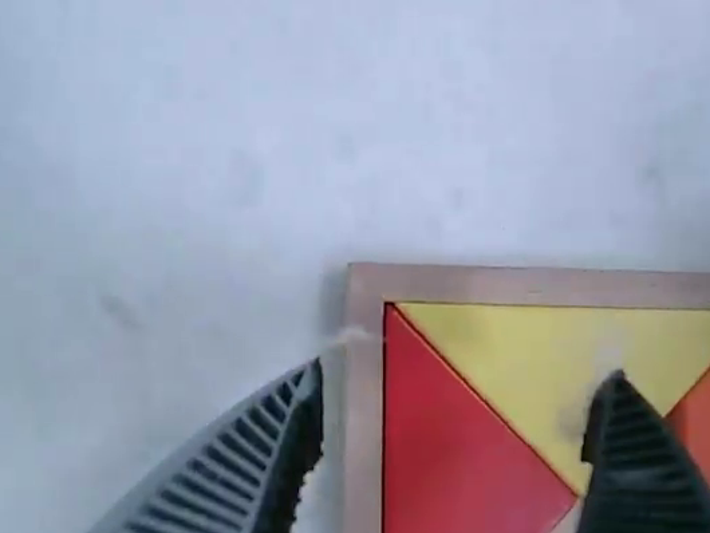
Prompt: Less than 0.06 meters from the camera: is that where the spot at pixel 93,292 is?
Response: No.

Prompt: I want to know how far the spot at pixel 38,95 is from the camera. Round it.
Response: 0.16 meters.

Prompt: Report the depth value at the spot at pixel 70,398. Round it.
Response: 0.15 meters.

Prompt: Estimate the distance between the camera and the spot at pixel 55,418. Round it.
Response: 0.15 meters.

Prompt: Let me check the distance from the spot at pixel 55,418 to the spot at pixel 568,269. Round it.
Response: 0.13 meters.

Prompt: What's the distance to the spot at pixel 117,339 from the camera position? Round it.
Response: 0.15 meters.

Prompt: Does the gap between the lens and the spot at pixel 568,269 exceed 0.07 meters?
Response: Yes.

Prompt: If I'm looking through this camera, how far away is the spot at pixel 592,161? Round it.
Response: 0.17 meters.

